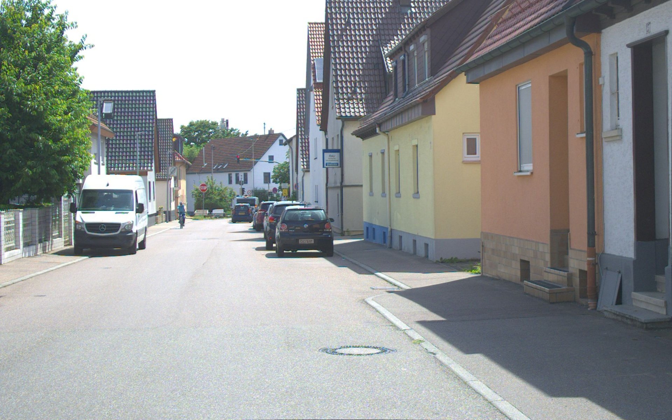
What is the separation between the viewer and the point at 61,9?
39606 mm

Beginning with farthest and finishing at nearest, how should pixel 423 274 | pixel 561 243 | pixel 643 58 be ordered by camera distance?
pixel 423 274 → pixel 561 243 → pixel 643 58

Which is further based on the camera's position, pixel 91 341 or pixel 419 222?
pixel 419 222

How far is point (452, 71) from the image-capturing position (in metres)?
30.9

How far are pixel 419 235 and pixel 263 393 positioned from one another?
916 inches

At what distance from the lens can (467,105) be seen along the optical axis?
2800 centimetres

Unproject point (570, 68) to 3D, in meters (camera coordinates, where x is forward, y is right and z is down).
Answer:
(16.70, 3.30, -1.90)

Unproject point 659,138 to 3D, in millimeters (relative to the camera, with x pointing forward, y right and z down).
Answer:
(13739, 3731, -765)

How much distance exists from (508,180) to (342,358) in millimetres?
9982

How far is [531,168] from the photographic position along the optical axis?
762 inches

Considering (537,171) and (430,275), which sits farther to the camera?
(430,275)

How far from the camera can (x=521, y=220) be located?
19912 mm

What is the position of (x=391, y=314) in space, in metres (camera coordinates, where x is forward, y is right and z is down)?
(16.07, 0.78, 1.44)

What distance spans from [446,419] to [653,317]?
212 inches

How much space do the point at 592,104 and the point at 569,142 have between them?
166 centimetres

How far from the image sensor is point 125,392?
31.2 ft

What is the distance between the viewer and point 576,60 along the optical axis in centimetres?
1645

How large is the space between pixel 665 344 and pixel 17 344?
6.81 m

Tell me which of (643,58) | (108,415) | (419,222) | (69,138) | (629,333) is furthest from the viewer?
(69,138)

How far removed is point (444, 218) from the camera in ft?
92.2

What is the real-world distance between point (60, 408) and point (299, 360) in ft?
10.4

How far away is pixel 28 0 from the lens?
129ft

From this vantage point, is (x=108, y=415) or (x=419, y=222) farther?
(x=419, y=222)
